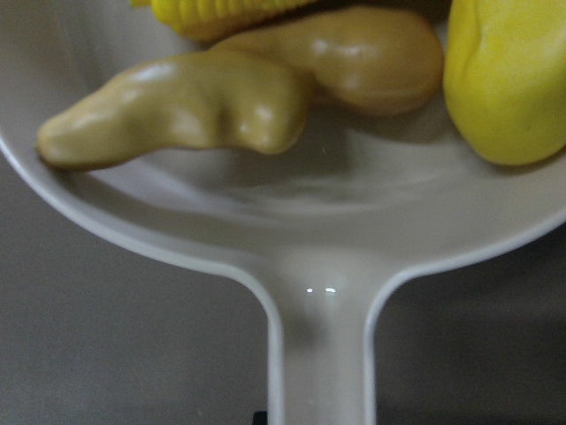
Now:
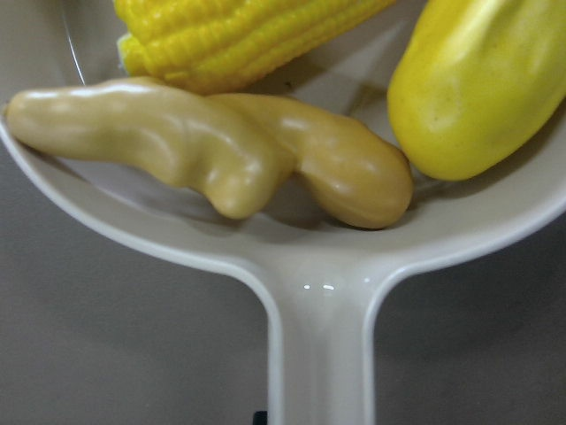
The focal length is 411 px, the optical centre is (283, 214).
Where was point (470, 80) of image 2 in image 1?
out of view
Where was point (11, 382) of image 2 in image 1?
[15, 273]
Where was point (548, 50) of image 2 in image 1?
out of view
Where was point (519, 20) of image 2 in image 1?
out of view
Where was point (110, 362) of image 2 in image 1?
[111, 255]
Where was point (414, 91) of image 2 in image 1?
out of view
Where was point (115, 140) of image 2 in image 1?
moved
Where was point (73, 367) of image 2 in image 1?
[74, 260]
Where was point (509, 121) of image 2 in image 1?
out of view
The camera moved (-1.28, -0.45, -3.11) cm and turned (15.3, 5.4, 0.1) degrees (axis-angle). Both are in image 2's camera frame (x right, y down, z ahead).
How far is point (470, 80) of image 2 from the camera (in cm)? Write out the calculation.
Same point in image 1: out of view, so can't triangulate
Depth by eye ≈ 12.6 cm
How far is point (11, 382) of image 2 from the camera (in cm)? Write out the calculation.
Same point in image 1: (15, 273)
Lens distortion: small
Corrected for the turn = (15, 273) rotated by (-15.3, -5.4, -0.1) degrees = (-70, 402)
Parallax in x = -70 - 11 = -81 px
Pixels from centre = -70 - 283 = -353 px
Depth = (focal length * move right - pixels from centre * move ahead) / parallax = (411 * (-1.28) - (-353) * (-3.11)) / (-81) = (-526.08 - 1097.83) / (-81) = -1623.91 / (-81) = 20.0 cm
